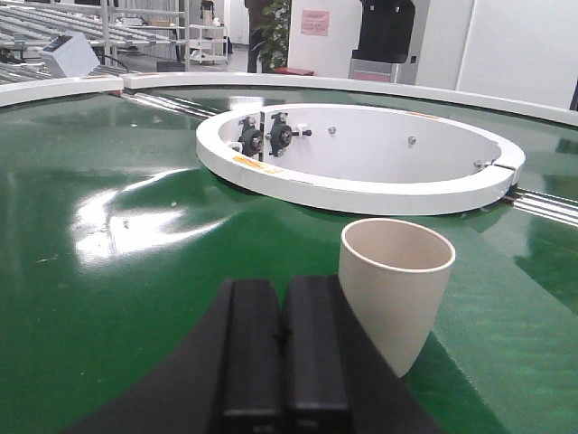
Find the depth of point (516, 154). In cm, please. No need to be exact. Approximately 78cm.
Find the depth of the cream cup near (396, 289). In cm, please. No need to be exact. The depth is 28cm.
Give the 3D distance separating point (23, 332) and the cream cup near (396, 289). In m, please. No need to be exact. 0.28m
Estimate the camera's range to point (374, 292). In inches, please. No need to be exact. Estimated at 11in.
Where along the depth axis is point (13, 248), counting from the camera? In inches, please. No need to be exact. Roughly 18in from the viewpoint.
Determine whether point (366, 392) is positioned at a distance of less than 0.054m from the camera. Nope
